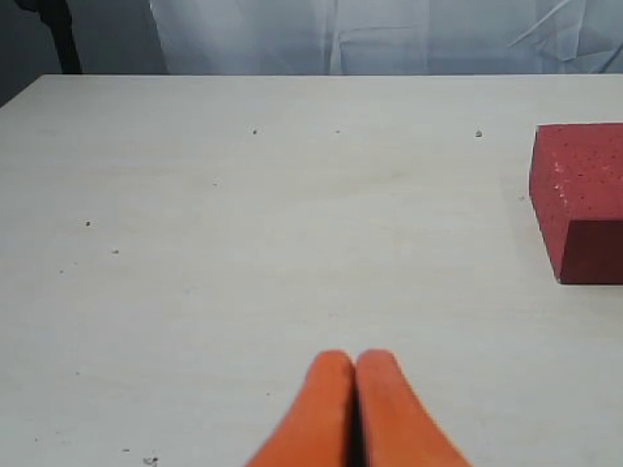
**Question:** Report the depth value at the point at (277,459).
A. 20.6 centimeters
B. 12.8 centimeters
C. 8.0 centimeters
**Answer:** C

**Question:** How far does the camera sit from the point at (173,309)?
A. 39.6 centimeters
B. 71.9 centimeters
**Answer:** A

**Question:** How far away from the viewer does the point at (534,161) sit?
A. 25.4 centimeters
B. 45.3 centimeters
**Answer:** B

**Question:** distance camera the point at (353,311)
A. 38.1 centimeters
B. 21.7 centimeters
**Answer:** A

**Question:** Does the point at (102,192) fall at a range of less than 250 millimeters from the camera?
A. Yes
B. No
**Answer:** B

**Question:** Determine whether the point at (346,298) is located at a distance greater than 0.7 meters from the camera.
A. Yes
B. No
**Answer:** B

